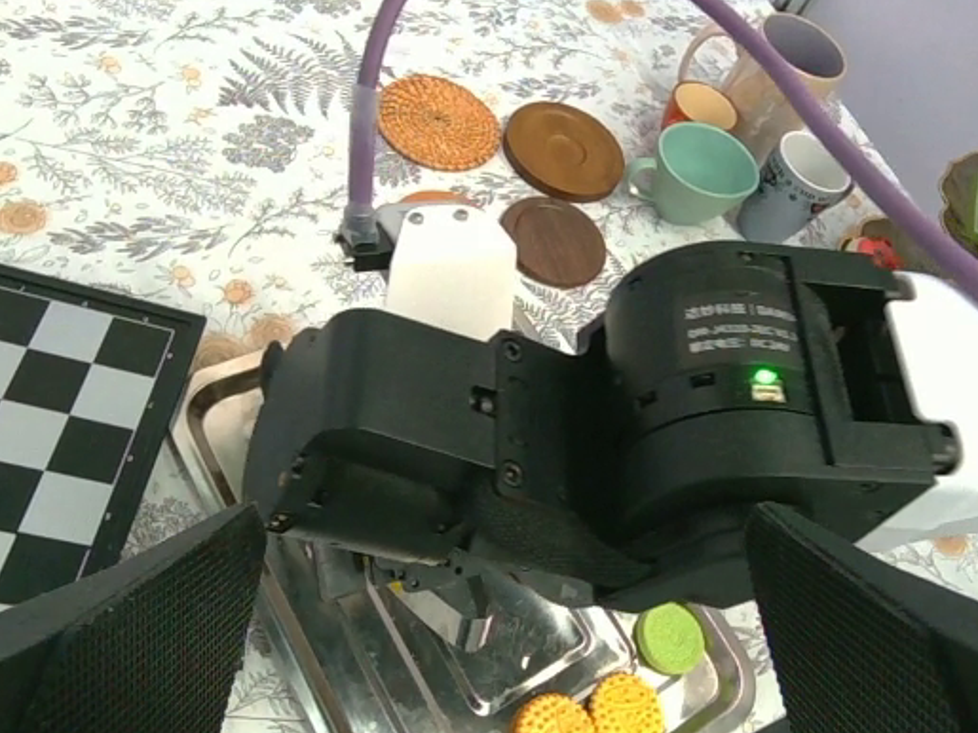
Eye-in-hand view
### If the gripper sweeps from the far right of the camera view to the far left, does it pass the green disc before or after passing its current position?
Before

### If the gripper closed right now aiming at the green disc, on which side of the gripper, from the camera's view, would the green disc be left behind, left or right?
Right

